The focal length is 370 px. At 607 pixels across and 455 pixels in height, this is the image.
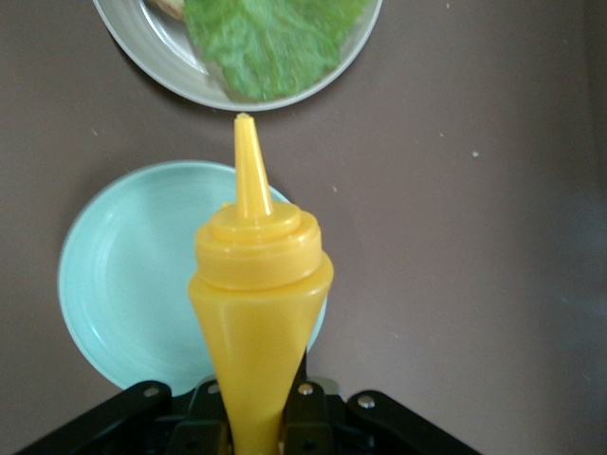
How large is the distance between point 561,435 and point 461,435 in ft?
0.376

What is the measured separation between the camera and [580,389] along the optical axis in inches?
14.92

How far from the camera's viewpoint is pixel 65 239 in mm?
285

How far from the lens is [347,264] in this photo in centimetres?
31.9

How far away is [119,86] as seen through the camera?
26.8cm

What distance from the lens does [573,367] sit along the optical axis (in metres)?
0.372

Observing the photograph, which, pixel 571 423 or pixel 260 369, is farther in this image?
pixel 571 423

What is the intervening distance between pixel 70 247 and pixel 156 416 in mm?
208

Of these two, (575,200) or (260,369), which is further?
(575,200)

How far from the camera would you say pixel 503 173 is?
0.320 m

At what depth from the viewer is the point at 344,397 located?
13.57 inches

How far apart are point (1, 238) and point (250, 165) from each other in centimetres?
28.2

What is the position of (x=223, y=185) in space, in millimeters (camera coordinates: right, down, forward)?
(-62, -33, 275)

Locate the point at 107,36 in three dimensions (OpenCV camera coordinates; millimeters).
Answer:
(-143, -139, 261)

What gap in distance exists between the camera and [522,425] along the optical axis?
378 mm

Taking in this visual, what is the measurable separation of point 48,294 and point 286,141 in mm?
227

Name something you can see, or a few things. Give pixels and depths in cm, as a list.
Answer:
- lettuce [271,39]: 24.6 cm
- yellow squeeze bottle [257,302]: 9.6 cm

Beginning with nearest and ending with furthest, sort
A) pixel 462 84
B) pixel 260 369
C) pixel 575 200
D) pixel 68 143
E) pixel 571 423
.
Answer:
pixel 260 369 → pixel 68 143 → pixel 462 84 → pixel 575 200 → pixel 571 423
